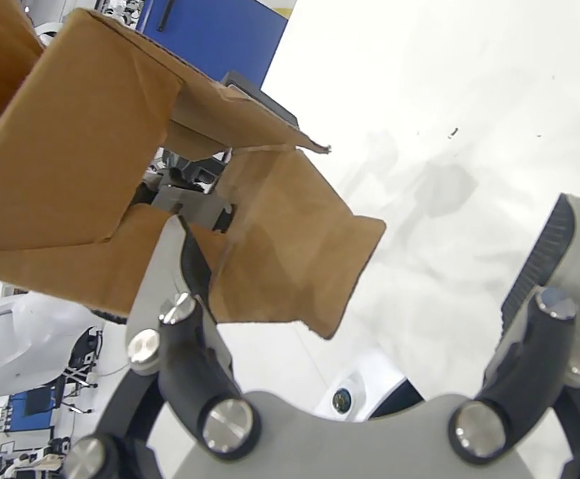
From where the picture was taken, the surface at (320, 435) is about 6.0 centimetres away.
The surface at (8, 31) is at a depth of 10.9 centimetres.
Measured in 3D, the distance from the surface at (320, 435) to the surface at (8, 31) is 14.5 centimetres.
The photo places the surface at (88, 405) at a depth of 441.5 centimetres.
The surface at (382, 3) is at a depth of 39.5 centimetres.
